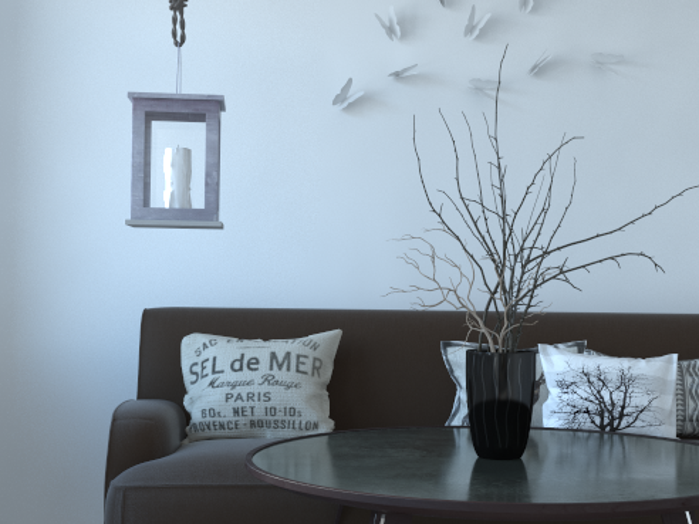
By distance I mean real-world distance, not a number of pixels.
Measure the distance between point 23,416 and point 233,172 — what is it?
1.11m

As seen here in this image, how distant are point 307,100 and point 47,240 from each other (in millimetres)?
1021

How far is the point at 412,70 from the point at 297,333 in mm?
1031

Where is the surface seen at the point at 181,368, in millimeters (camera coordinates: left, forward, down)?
(546, 4153, 347)

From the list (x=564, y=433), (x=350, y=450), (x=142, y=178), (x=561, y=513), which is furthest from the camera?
(x=564, y=433)

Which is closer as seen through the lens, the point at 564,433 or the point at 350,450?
the point at 350,450

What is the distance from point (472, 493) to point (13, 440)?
7.44ft

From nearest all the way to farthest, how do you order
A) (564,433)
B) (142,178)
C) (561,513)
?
(561,513), (142,178), (564,433)

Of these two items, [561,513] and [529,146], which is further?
[529,146]

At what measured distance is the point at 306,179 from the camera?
445cm

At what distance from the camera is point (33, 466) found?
4.42 m

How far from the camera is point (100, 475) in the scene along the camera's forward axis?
4.42 m

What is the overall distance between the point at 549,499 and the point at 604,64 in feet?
7.51

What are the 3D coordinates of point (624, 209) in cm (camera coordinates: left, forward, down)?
(-99, 446, -19)

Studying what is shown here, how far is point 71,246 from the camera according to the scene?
4.42 metres

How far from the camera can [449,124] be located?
446 cm

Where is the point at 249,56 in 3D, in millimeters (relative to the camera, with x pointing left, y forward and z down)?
(348, 4444, -721)

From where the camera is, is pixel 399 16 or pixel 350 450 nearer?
pixel 350 450

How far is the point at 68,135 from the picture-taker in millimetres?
4430

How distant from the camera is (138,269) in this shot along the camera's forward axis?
14.5 feet

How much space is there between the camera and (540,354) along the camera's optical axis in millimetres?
3970

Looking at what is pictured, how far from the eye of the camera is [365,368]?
416 centimetres

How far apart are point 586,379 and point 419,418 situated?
1.91 ft
